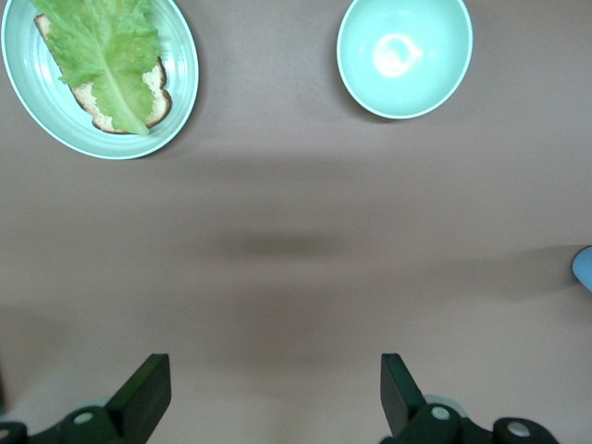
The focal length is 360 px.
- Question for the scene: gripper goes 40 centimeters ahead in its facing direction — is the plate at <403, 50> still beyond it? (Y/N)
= N
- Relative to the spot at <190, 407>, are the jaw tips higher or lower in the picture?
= higher
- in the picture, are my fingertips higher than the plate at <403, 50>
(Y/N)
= N
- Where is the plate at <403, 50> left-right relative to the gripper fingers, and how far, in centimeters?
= right: 12.6
